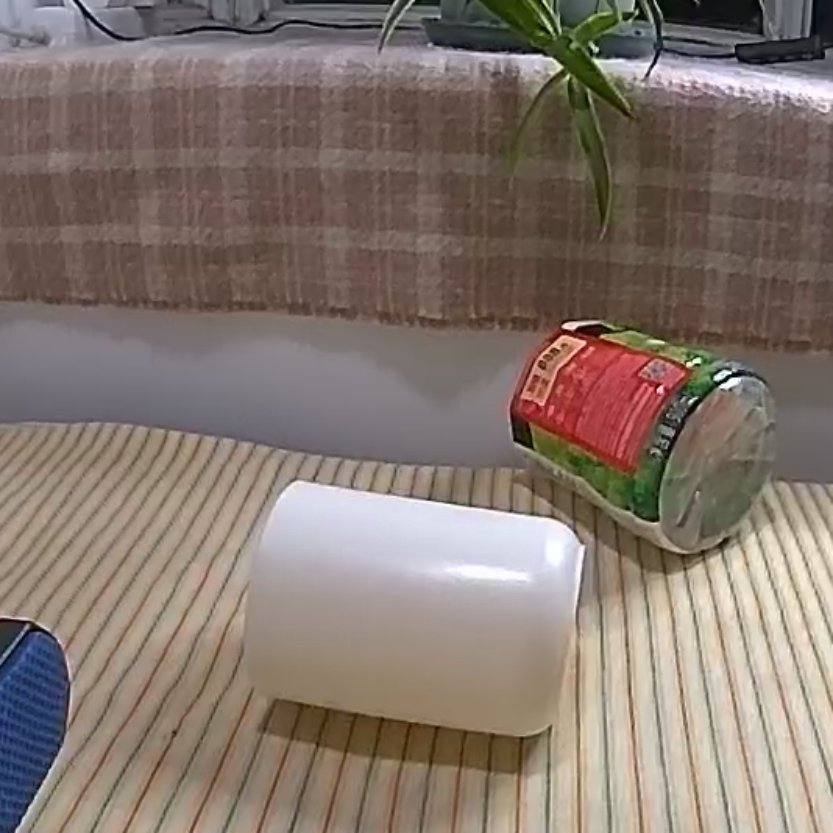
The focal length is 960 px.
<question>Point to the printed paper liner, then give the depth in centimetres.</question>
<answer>not in view</answer>
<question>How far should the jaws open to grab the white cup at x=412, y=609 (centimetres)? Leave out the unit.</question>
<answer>10</answer>
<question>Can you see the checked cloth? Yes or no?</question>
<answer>yes</answer>
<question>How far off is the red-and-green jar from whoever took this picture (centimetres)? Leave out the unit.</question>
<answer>37</answer>
